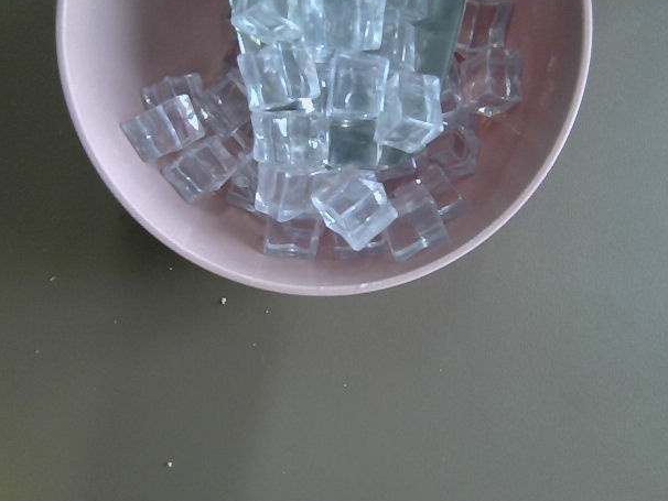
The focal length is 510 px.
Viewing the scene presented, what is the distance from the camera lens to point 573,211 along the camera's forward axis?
0.28 meters

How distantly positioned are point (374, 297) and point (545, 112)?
0.419 feet

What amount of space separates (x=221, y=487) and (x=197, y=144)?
188 mm

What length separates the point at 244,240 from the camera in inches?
8.92

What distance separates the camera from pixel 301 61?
191 millimetres

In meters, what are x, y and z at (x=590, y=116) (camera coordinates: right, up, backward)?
(0.139, 0.073, -0.275)

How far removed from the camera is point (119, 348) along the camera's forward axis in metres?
0.28

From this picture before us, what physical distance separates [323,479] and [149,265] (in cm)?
15.3

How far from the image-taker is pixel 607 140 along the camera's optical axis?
0.28 metres

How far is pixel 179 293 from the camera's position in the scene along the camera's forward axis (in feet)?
0.92

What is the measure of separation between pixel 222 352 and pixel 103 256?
0.09m

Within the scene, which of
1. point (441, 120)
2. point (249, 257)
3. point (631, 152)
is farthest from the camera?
point (631, 152)

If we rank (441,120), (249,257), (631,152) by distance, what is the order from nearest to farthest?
(441,120)
(249,257)
(631,152)

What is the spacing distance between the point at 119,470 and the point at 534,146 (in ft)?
0.89

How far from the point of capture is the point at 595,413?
0.28 metres

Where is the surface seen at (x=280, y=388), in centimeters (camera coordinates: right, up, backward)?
(-2.9, -7.6, -28.1)

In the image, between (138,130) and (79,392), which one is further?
(79,392)

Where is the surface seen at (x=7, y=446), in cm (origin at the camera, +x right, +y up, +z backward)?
(-18.4, -11.0, -28.4)

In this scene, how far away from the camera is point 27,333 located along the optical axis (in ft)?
0.93

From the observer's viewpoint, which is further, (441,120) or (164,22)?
(164,22)

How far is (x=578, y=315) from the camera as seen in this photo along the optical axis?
27.8cm

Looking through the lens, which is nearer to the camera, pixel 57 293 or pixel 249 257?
pixel 249 257
